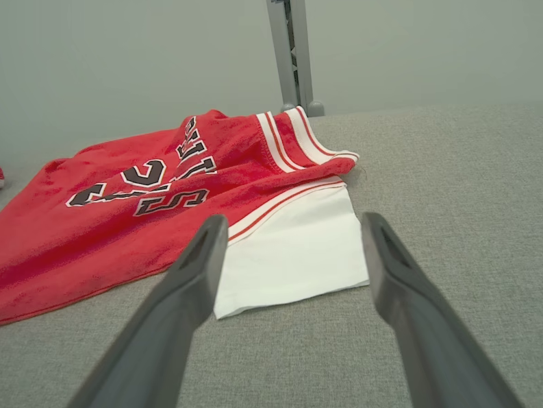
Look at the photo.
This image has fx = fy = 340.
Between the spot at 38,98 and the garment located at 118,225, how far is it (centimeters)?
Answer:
Roughly 84.5 cm
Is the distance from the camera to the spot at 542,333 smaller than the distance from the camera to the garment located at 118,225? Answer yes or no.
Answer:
Yes
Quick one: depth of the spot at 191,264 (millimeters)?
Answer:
Roughly 88 mm
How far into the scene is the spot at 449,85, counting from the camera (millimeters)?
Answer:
Roughly 762 mm
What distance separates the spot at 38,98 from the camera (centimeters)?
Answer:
Roughly 92.6 cm
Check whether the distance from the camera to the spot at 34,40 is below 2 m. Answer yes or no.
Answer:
Yes
